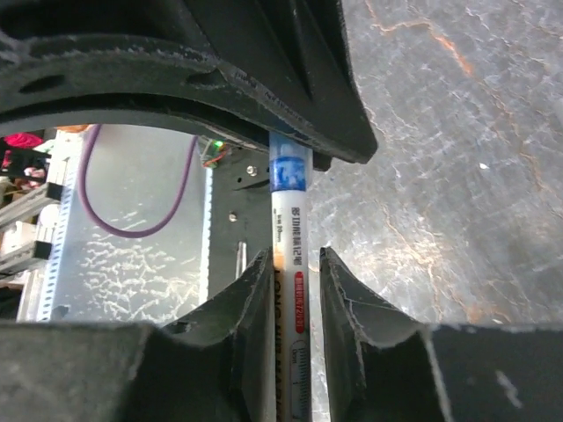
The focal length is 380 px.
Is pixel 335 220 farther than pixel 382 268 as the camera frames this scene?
Yes

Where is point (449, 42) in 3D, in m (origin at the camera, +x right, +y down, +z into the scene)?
(0.142, -0.143, 0.314)

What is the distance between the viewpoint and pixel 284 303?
117 mm

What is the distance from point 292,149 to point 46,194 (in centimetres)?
69.7

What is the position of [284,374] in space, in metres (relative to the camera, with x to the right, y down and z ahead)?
(0.001, 0.050, 0.115)

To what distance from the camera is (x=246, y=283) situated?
104 millimetres

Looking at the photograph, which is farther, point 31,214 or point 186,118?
point 31,214

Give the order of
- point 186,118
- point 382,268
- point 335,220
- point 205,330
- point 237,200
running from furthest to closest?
1. point 237,200
2. point 335,220
3. point 382,268
4. point 186,118
5. point 205,330

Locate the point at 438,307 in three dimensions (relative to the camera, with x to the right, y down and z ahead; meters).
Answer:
(0.111, 0.068, 0.263)

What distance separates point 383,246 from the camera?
30.0cm

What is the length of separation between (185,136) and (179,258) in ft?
0.541

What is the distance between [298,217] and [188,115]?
0.045m

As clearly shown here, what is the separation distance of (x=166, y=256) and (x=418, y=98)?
32.9cm

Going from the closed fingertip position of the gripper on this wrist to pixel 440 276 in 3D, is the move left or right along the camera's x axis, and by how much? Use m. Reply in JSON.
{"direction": "right", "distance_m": 0.108}

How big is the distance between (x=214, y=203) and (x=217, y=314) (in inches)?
14.14

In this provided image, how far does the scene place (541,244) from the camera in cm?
23.4

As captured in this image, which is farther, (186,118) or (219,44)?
(186,118)

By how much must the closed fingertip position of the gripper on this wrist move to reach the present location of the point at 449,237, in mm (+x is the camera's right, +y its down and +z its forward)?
(116, 2, 122)

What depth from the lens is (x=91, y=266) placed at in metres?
0.563

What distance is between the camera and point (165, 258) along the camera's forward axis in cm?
46.2

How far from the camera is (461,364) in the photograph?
0.102ft

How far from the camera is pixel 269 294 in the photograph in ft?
0.360

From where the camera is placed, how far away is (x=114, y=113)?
99 mm

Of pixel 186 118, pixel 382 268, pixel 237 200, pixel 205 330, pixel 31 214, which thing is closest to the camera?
pixel 205 330

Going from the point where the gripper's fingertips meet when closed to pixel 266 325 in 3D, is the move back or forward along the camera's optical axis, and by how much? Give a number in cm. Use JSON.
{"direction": "back", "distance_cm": 5.5}

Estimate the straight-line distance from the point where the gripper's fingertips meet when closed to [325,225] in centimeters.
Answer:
19.3

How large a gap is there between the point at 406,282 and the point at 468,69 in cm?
17.7
